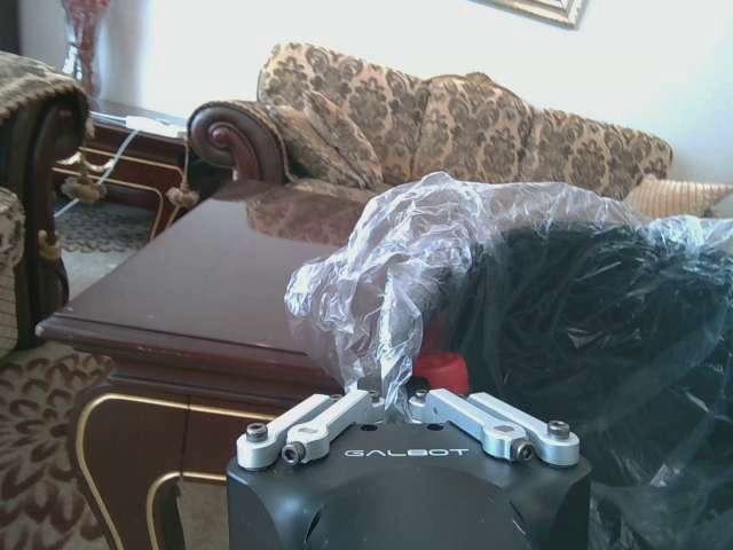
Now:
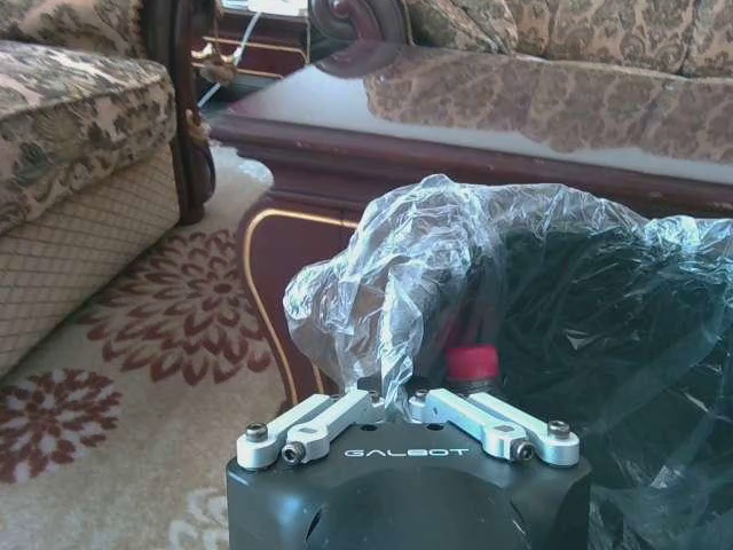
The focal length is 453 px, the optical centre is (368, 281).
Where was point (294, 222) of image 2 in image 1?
[136, 407]
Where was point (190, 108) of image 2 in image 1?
[44, 229]
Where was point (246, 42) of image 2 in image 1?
[121, 156]
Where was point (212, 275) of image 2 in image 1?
[50, 413]
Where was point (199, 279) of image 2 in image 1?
[33, 419]
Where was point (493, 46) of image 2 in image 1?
[360, 182]
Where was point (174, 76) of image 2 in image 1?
[28, 198]
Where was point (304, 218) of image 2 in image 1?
[147, 403]
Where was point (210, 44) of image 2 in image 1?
[80, 153]
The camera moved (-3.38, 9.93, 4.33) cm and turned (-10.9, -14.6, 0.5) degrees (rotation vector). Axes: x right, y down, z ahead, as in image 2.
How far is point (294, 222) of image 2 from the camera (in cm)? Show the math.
Match in image 1: (136, 407)
Lens distortion: small
Corrected for the turn = (136, 407) rotated by (10.9, 14.6, -0.5) degrees = (273, 312)
Parallax in y = 312 − 222 = 90 px
Pixels from centre = 312 − 281 = 31 px
Depth = (focal length × move down − pixels from centre × move ahead) / parallax = (453 × 9.93 − 31 × 4.33) / 90 = (4498.29 − 134.23) / 90 = 4364.06 / 90 = 48.5 cm
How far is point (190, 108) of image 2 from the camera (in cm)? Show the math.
Match in image 1: (44, 229)
Lens distortion: small
Corrected for the turn = (44, 229) rotated by (10.9, 14.6, -0.5) degrees = (186, 154)
Parallax in y = 154 − 108 = 46 px
Pixels from centre = 154 − 281 = -127 px
Depth = (focal length × move down − pixels from centre × move ahead) / parallax = (453 × 9.93 − (-127) × 4.33) / 46 = (4498.29 − (-549.91)) / 46 = 5048.2 / 46 = 109.7 cm
